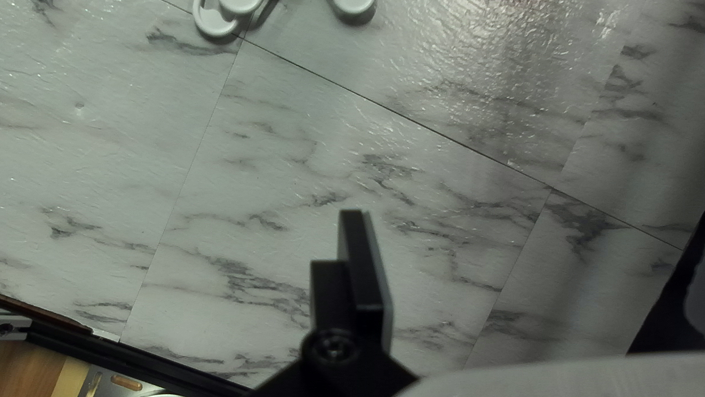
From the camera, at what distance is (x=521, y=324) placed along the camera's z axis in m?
0.597

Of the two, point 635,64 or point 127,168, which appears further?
point 635,64

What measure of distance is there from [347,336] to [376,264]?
21 millimetres

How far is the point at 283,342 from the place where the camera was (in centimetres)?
53.9

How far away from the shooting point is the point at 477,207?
0.566 meters

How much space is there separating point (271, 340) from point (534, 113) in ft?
1.026

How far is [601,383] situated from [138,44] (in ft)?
1.530

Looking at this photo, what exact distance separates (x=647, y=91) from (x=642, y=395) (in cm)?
57.7

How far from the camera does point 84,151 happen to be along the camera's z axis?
0.472m

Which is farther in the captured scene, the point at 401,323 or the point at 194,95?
the point at 401,323

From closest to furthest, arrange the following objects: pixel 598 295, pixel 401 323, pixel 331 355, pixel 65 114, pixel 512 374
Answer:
pixel 512 374 < pixel 331 355 < pixel 65 114 < pixel 401 323 < pixel 598 295

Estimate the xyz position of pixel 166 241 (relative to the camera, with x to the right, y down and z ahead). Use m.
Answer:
(-0.159, 0.037, 0.499)

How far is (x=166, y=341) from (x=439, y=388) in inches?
18.92

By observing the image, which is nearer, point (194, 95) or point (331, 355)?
point (331, 355)

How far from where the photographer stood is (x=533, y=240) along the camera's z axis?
1.921ft

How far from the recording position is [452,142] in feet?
1.806

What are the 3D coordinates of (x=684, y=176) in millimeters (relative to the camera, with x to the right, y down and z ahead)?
(314, -19, 613)

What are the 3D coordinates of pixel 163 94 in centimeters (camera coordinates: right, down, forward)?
(-15.4, -8.5, 48.2)

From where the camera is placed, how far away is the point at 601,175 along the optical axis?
1.943 ft

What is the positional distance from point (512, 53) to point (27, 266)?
0.454 m

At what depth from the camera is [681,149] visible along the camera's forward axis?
1.997 ft

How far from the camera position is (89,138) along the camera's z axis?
0.471 metres

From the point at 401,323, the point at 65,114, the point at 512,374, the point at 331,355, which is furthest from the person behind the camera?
the point at 401,323
